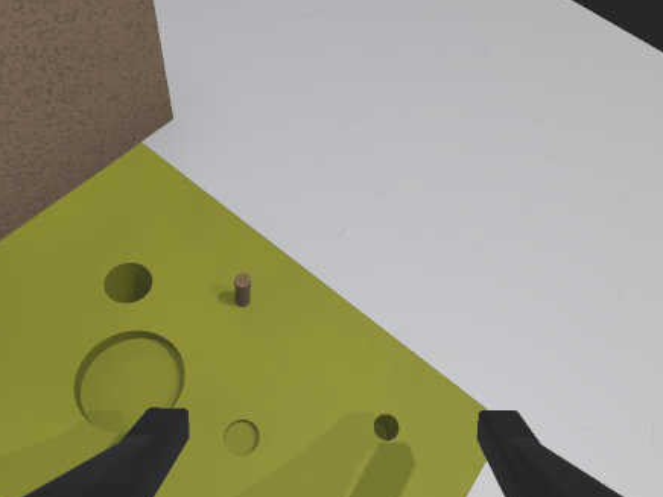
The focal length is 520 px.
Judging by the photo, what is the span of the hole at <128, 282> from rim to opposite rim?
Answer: 1.4 centimeters
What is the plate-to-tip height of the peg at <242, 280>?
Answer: 1.5 centimeters
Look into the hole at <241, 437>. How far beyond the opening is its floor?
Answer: 0.3 centimeters
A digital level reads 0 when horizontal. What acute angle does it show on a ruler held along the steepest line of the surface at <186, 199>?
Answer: 0 degrees
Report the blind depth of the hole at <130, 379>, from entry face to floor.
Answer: 0.7 centimeters
